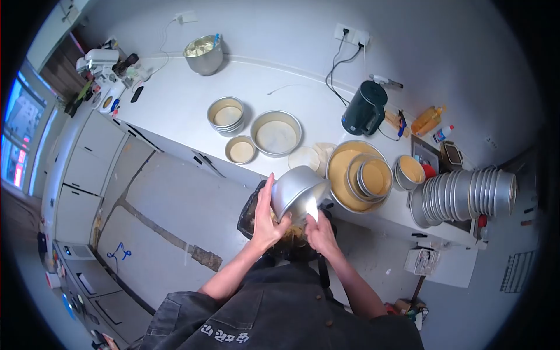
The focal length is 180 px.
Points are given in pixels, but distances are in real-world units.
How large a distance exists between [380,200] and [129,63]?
233.0 centimetres

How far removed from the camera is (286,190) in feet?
1.321

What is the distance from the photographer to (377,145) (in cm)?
82.1

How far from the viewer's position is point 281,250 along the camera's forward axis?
88.7 centimetres

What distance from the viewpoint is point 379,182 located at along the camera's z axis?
0.689 metres

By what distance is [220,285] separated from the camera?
321 millimetres

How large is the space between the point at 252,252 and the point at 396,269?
1844 millimetres

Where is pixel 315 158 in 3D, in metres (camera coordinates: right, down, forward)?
(0.174, -0.051, 0.758)

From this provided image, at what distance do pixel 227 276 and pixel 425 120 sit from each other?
3.897 ft

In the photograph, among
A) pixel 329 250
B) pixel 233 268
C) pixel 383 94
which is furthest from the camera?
pixel 383 94

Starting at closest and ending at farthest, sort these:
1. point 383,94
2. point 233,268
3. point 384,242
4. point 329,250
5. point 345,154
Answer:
point 233,268
point 329,250
point 383,94
point 345,154
point 384,242

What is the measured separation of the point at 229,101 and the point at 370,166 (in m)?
0.724

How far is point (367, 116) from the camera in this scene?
69.5 centimetres

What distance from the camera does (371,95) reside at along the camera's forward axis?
61.5 cm

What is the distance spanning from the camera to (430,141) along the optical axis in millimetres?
863

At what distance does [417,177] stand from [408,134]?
0.309 meters

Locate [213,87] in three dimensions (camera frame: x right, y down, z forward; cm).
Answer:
(-41.0, -54.8, 105.1)

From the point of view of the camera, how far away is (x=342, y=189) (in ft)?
2.429

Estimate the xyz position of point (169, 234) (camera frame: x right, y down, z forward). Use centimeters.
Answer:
(-103.5, 62.7, 144.3)

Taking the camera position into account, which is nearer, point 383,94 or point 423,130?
point 383,94

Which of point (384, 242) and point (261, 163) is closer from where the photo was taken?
point (261, 163)

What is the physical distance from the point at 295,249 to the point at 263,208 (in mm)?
646
